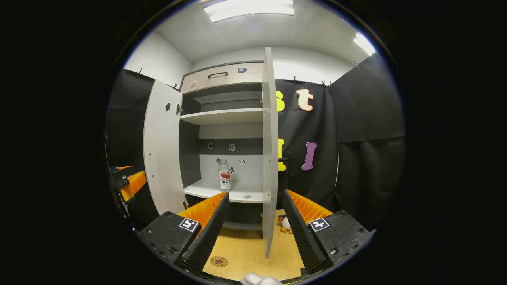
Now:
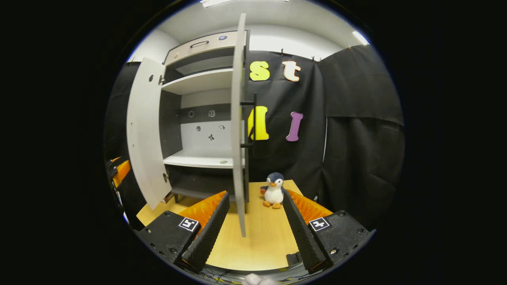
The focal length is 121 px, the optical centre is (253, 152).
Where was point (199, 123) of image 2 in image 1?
[219, 155]
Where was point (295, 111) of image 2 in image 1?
[310, 141]
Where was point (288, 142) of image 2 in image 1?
[303, 171]
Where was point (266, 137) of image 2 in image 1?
[283, 168]
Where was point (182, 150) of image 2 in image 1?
[202, 180]
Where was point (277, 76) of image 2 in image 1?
[292, 107]
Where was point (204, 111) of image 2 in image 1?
[224, 144]
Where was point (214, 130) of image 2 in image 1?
[235, 163]
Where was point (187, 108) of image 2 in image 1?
[206, 139]
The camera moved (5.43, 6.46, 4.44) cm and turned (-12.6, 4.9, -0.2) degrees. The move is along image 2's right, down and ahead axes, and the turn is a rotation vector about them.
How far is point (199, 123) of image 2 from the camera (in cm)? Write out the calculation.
Match in image 1: (219, 155)
Lens distortion: too large to triangulate
Estimated depth ≈ 61.6 cm
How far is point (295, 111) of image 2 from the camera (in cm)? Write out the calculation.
Match in image 1: (310, 141)
Lens distortion: too large to triangulate
Estimated depth ≈ 85.6 cm
